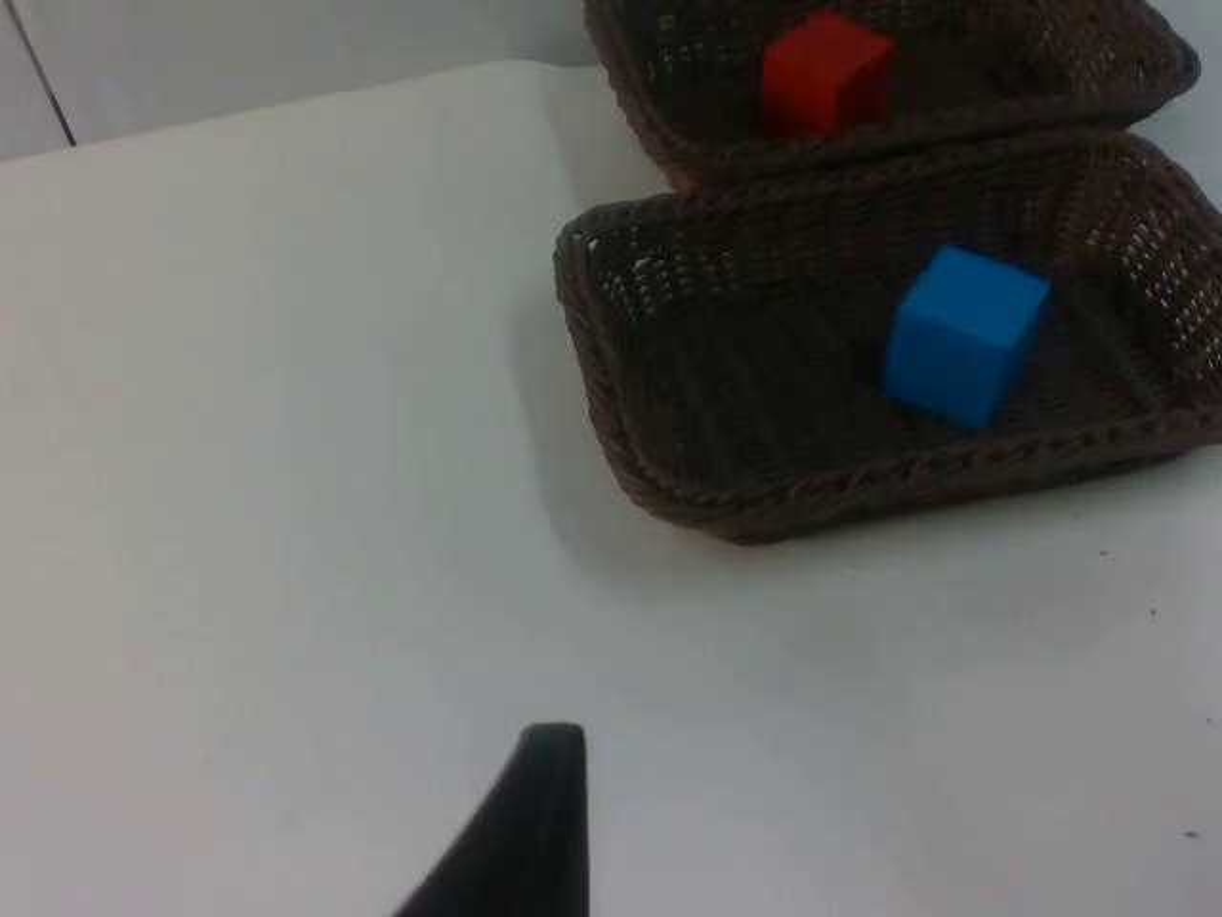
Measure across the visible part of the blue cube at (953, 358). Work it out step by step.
Actual size ≈ 6.9 cm
Edge pixels: (933, 411), (992, 260)
Apparent size = √((992 - 933)² + (411 - 260)²) = 162 px
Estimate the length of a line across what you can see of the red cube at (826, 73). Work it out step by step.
Actual size ≈ 6.7 cm
Edge pixels: (764, 73), (892, 73)
Apparent size = 892 - 764 = 128 px
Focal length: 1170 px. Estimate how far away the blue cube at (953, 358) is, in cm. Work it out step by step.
Distance from the camera = focal length · actual size / apparent size = 1170 · 6.9 / 162 = 49.8 cm
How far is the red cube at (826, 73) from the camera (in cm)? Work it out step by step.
Distance from the camera = focal length · actual size / apparent size = 1170 · 6.7 / 128 = 61.2 cm
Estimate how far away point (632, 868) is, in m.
0.407
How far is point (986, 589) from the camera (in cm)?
47.8
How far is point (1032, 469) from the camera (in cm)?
44.4
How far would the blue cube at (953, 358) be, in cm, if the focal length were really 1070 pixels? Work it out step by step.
Distance from the camera = focal length · actual size / apparent size = 1070 · 6.9 / 162 = 45.6 cm
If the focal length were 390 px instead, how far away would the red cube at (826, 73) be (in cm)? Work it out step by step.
Distance from the camera = focal length · actual size / apparent size = 390 · 6.7 / 128 = 20.4 cm
